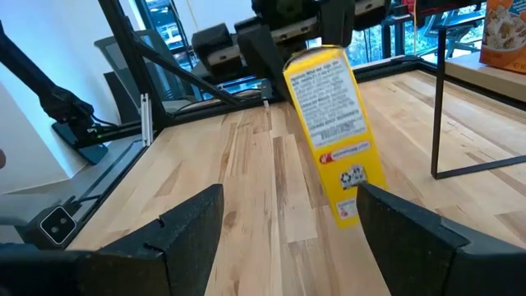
Tell me which way the orange box @ 503,53 should move sideways to be centred in the frame.
left

Should the thin black metal post @ 440,62 be moved right or left so that it lands in the horizontal middle of the photo?
left

